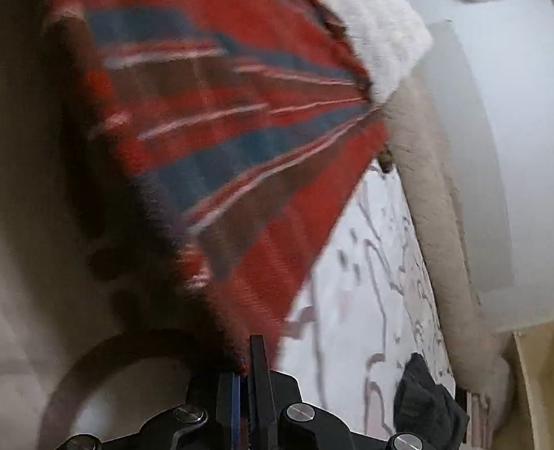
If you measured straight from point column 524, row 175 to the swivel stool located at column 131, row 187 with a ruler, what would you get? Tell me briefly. I can't tell, because I don't see any swivel stool.
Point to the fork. I don't see a fork.
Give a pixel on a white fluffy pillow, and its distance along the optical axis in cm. column 386, row 23, 84 centimetres
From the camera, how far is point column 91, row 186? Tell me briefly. The camera sees point column 91, row 186 at a depth of 13 centimetres.
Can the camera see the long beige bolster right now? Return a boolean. true
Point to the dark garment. column 425, row 398
